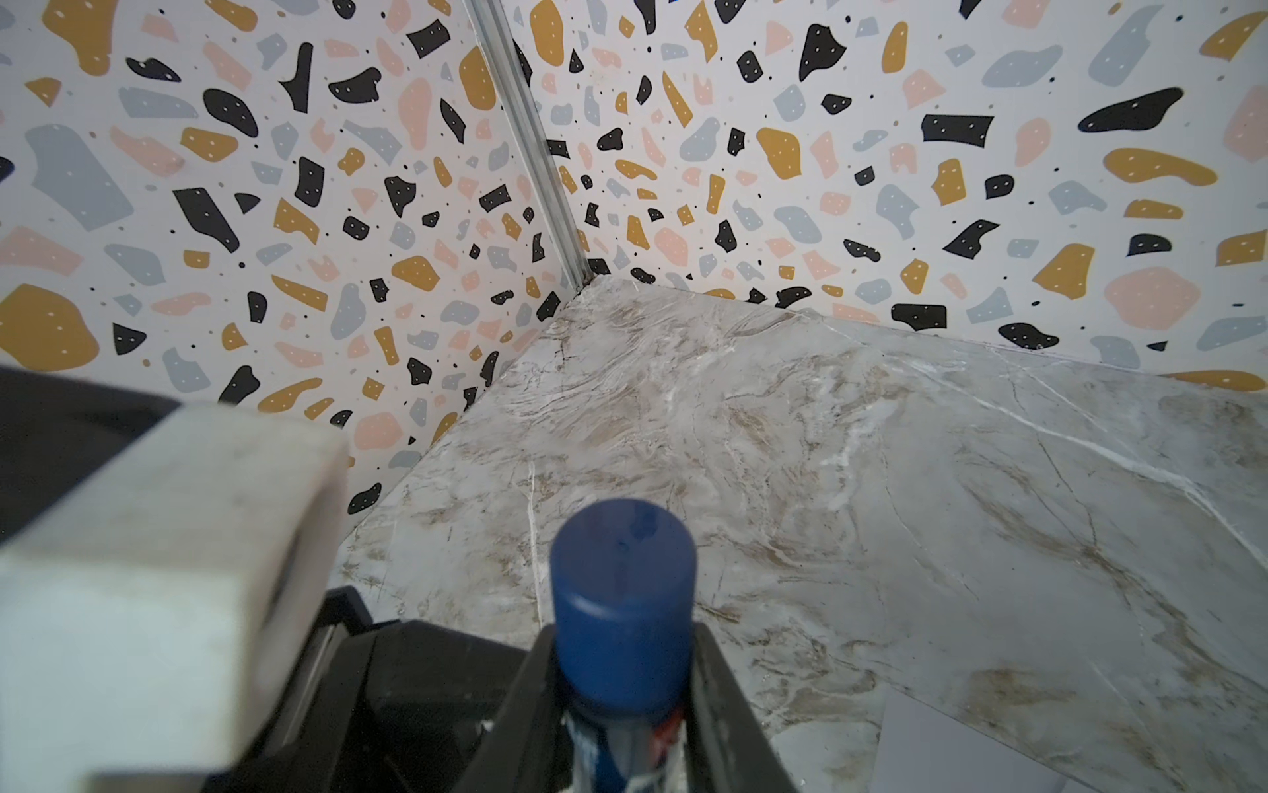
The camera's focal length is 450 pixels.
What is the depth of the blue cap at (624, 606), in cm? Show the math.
Actual span ≈ 2.1 cm
Edges: (554, 606), (692, 606)
Apparent span = 692 - 554 = 138 px
Distance = focal length * actual span / apparent span = 450 * 2.1 / 138 = 6.8 cm
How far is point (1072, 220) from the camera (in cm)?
39.6
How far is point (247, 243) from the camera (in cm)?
46.1
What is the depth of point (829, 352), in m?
0.53
